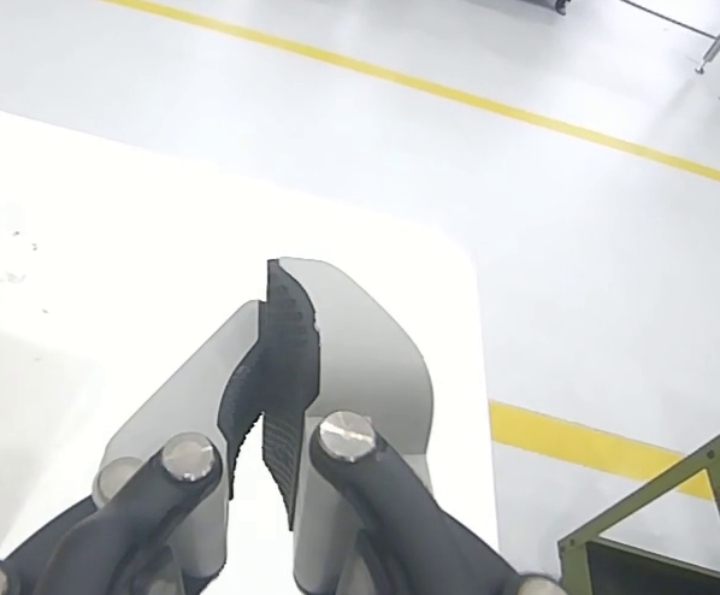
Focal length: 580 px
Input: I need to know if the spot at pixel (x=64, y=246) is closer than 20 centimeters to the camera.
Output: no
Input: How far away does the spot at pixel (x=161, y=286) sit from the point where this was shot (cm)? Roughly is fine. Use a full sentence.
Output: The z-distance from the camera to the spot at pixel (x=161, y=286) is 42 centimeters.
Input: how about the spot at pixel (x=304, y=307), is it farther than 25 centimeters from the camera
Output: no
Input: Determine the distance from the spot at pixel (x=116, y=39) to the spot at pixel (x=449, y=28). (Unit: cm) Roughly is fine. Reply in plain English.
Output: Straight-line distance, the spot at pixel (x=116, y=39) to the spot at pixel (x=449, y=28): 147 centimeters.
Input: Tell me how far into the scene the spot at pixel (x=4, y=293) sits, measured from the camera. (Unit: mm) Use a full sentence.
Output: In camera coordinates, the spot at pixel (x=4, y=293) has a depth of 372 millimeters.
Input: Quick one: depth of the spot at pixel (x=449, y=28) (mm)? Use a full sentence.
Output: The camera is separated from the spot at pixel (x=449, y=28) by 2619 millimeters.
